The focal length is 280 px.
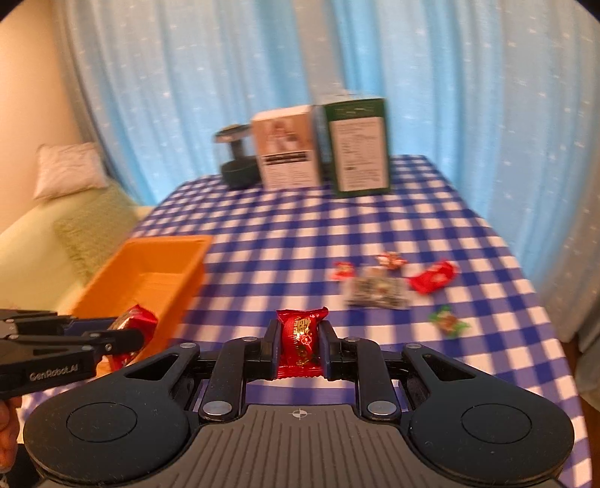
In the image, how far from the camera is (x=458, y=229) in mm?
432

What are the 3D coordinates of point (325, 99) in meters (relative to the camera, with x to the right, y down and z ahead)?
(0.058, -0.356, 0.549)

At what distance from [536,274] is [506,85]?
2.494 feet

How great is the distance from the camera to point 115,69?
2.943ft

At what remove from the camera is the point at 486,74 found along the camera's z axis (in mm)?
516

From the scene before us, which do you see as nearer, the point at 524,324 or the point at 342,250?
the point at 524,324

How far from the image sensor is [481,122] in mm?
620

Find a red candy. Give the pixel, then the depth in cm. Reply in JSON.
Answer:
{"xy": [301, 340], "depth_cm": 13.2}

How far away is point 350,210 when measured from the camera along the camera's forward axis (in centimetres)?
53.3

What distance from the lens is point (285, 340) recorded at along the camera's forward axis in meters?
0.132

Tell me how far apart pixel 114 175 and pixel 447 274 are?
66.68 inches

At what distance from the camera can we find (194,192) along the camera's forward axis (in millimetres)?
788

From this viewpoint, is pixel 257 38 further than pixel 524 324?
Yes

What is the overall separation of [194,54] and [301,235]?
86.2 cm

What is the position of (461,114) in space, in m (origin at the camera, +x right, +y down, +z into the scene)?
(0.485, -0.434, 0.655)

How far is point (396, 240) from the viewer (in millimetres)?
444

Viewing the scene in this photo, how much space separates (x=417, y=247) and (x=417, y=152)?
0.482 metres

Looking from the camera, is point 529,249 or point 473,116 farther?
point 529,249
